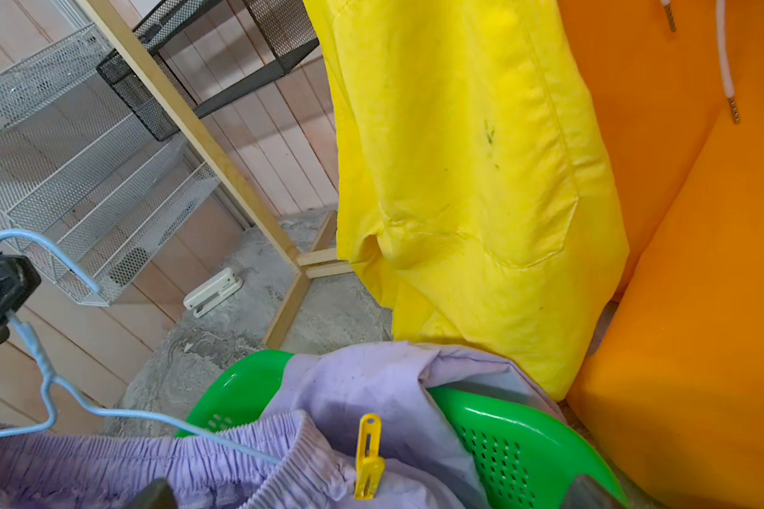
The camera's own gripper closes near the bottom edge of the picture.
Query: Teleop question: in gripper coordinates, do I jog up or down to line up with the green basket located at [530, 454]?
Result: down
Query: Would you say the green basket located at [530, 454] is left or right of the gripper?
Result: right
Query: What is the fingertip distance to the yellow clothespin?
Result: roughly 160 millimeters
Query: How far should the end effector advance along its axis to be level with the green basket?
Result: roughly 115 millimeters
